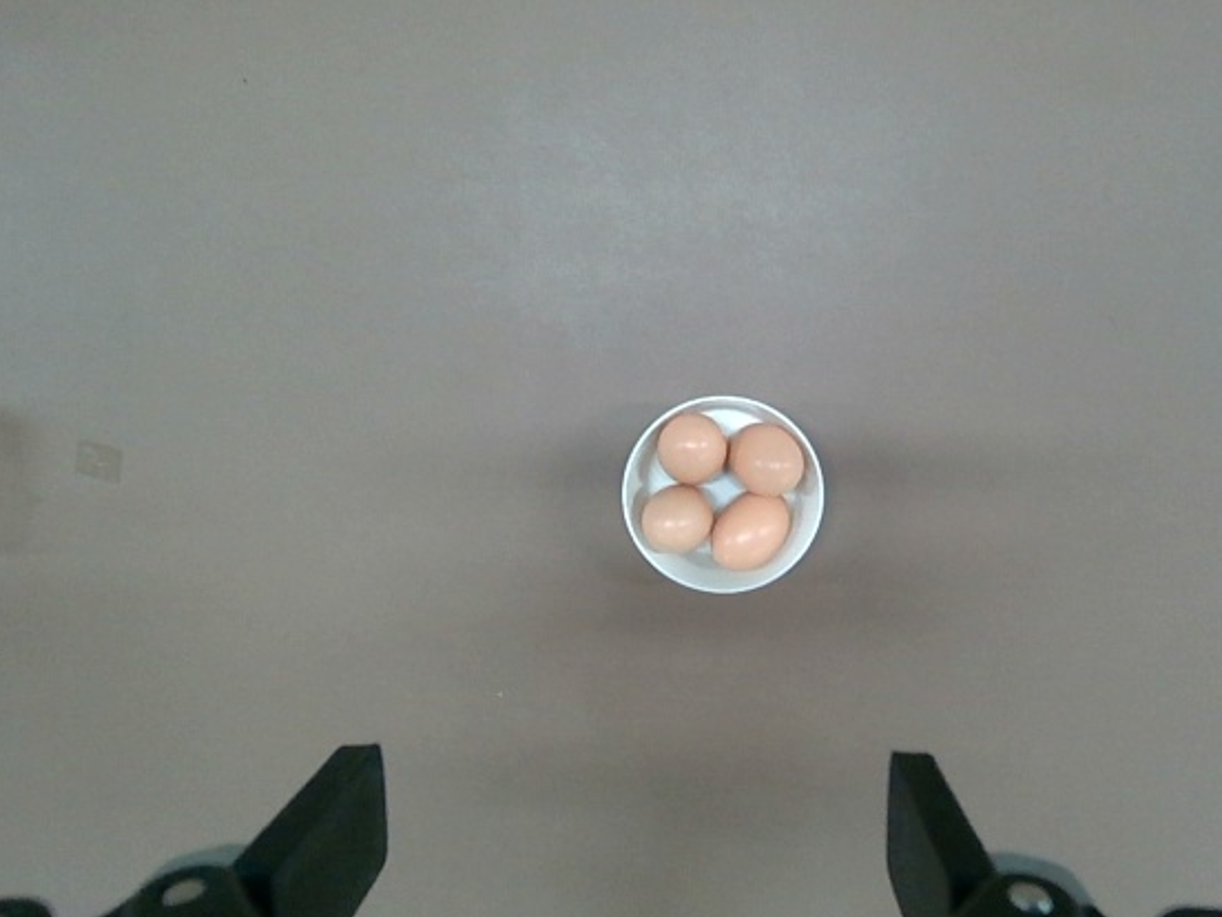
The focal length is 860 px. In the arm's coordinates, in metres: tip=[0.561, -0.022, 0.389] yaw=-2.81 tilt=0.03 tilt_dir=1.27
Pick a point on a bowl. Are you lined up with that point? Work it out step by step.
Bowl: at (691, 570)
Where the gripper would land: (687, 475)
Offset right in the image ≈ 0.001 m
Offset up in the image ≈ -0.061 m
Image right, in the arm's axes = (cos(yaw), sin(yaw)) = (cos(-2.81), sin(-2.81)) = (-0.946, -0.326)
Image up, in the arm's axes = (-sin(yaw), cos(yaw)) = (0.326, -0.946)
Move = offset right · image right + offset up · image up = 0.001 · (-0.946, -0.326) + (-0.061) · (0.326, -0.946) = (-0.021, 0.057) m
Target = tip + move = (0.561, -0.022) + (-0.021, 0.057) = (0.540, 0.035) m
Length of the move = √((-0.021)² + 0.057²) = 0.061 m
Lined up (within 0.02 m)? 0.061 ≥ 0.02, so no
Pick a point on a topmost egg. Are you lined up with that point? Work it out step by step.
Topmost egg: at (691, 444)
Where the gripper would land: (687, 475)
Offset right in the image ≈ 0.003 m
Offset up in the image ≈ 0.020 m
Image right, in the arm's axes = (cos(yaw), sin(yaw)) = (cos(-2.81), sin(-2.81)) = (-0.946, -0.326)
Image up, in the arm's axes = (-sin(yaw), cos(yaw)) = (0.326, -0.946)
Move = offset right · image right + offset up · image up = 0.003 · (-0.946, -0.326) + 0.020 · (0.326, -0.946) = (0.004, -0.020) m
Target = tip + move = (0.561, -0.022) + (0.004, -0.020) = (0.565, -0.042) m
Length of the move = √(0.004² + (-0.020)²) = 0.02040 m
Lined up (within 0.02 m)? 0.02040 ≥ 0.02, so no
